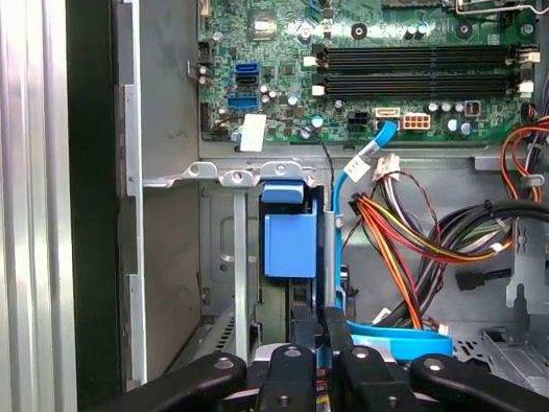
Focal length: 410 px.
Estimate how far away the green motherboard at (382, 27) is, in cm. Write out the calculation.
True span: about 24.0 cm
Edge pixels: (199, 27), (534, 27)
Apparent span = 534 - 199 = 335 px
Distance from the camera = focal length * true span / apparent span = 410 * 24.0 / 335 = 29.4 cm
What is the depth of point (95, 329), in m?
0.16
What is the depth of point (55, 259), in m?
0.35
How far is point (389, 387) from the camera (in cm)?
9.2
